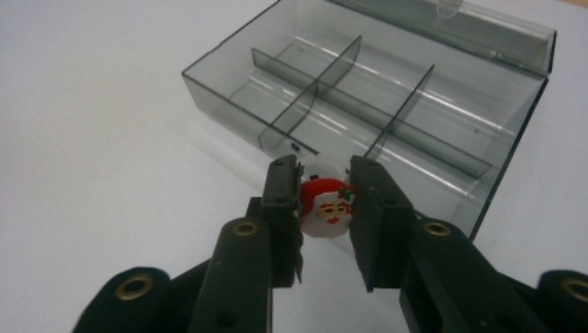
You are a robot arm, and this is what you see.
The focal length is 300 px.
Tell me how far into the scene the box at 388,104 sits, measured from the camera. [m] Round it.
0.22m.
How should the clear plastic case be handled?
Lift it gently by its sides without pressing hard on the thin plastic walls, which could crack.
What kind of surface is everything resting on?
A plain white surface.
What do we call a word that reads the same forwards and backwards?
It is called a palindrome, and "level" is an example.
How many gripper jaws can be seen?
Two jaws.
